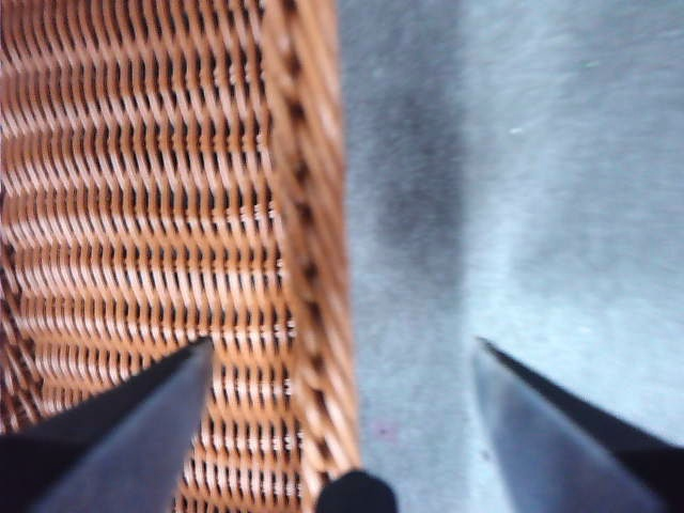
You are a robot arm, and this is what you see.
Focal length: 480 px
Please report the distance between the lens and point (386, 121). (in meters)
0.161 meters
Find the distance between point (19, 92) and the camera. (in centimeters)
18.9 centimeters
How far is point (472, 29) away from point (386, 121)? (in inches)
1.5 inches
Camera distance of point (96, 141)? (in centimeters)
18.4 centimeters
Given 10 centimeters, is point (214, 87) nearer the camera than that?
no
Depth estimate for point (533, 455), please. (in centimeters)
5.7 centimeters
